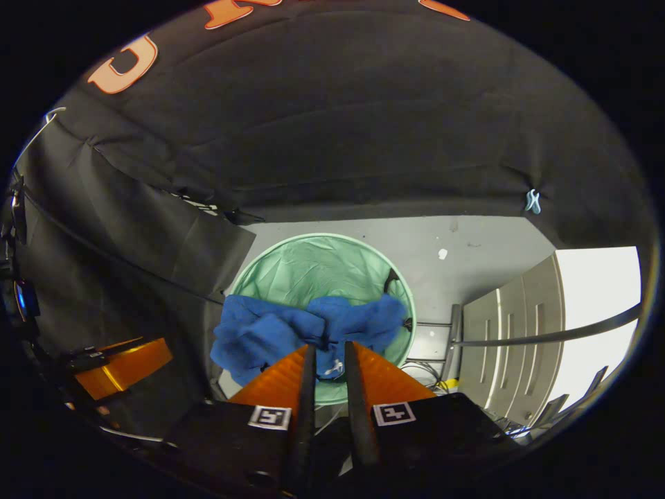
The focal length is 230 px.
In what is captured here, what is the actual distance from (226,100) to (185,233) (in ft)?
2.427

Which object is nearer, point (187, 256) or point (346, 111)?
point (346, 111)

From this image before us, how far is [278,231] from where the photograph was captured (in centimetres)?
123.3

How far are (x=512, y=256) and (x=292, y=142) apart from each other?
113.5 cm

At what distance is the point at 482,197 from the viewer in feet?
3.031

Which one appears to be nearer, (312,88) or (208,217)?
(312,88)

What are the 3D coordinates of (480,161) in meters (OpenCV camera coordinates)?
(0.613, -0.412, 0.699)

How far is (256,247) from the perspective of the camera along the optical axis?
1.221 m

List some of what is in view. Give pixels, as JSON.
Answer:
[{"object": "clothes", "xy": [307, 329]}, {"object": "white cabinet", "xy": [508, 346]}, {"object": "hamper", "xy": [321, 267]}]

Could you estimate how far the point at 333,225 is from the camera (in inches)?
46.30

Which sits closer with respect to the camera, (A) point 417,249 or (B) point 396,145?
(B) point 396,145

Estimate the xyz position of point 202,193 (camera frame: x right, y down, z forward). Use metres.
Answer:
(-0.598, -0.299, 0.875)

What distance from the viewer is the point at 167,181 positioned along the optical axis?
2.405 ft

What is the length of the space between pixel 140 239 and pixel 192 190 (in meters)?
0.365

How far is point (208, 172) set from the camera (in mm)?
744

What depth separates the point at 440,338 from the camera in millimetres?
774

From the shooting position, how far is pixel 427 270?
943 millimetres

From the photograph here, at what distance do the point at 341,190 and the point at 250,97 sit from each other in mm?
602
